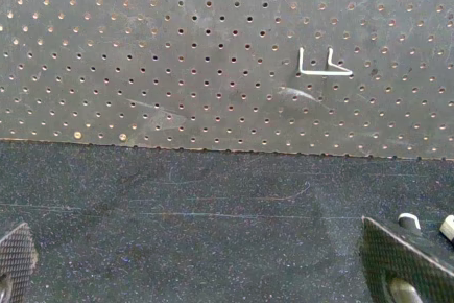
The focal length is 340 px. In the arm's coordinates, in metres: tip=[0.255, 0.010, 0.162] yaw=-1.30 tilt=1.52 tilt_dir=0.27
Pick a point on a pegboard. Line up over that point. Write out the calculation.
Pegboard: at (73, 35)
Where the gripper would land: below the image
Error right in the image ≈ -0.130 m
Error up in the image ≈ 0.255 m
Image right, in the arm's axes = (cos(yaw), sin(yaw)) = (cos(-1.30), sin(-1.30)) = (0.267, -0.964)
Image up, in the arm's axes = (-sin(yaw), cos(yaw)) = (0.964, 0.267)
Move = error right * image right + error up * image up = -0.130 * (0.267, -0.964) + 0.255 * (0.964, 0.267) = (0.211, 0.193) m
Target = tip + move = (0.255, 0.010) + (0.211, 0.193) = (0.466, 0.203) m
Length of the move = sqrt(0.211^2 + 0.193^2) = 0.286 m
Already lined up (within 0.02 m)? 0.286 >= 0.02, so no
